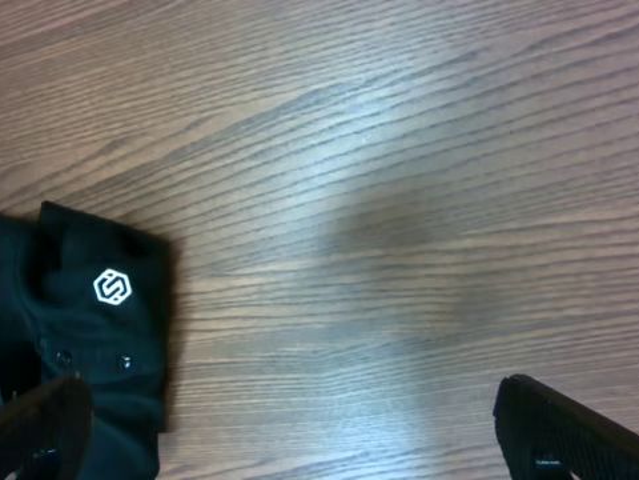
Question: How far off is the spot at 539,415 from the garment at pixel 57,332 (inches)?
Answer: Roughly 13.0in.

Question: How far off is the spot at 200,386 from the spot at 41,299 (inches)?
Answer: Roughly 5.6in.

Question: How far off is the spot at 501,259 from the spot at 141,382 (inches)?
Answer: Roughly 11.1in.

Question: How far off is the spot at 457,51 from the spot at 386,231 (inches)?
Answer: Roughly 5.1in.

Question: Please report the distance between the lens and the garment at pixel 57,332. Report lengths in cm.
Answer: About 31.0cm from the camera.

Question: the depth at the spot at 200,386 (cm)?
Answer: About 35.8cm.

